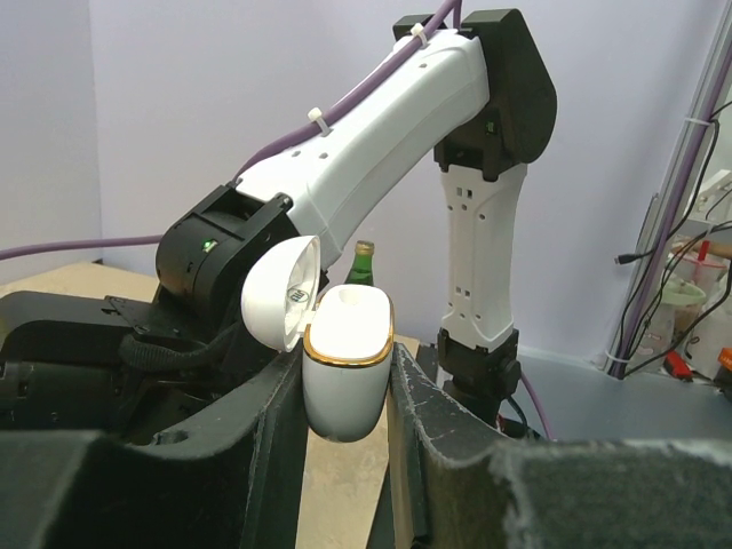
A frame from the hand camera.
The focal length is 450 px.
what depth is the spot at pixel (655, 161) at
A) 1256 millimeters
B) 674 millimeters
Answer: B
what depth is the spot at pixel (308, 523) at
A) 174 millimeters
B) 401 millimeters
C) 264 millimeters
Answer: B
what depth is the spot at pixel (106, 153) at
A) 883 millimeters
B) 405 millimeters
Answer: A
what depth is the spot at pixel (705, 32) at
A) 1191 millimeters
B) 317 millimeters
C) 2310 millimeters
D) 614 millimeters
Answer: D
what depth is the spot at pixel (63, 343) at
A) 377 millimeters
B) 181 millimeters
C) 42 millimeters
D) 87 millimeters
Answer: B
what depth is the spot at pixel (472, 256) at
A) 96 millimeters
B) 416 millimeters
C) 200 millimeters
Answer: B
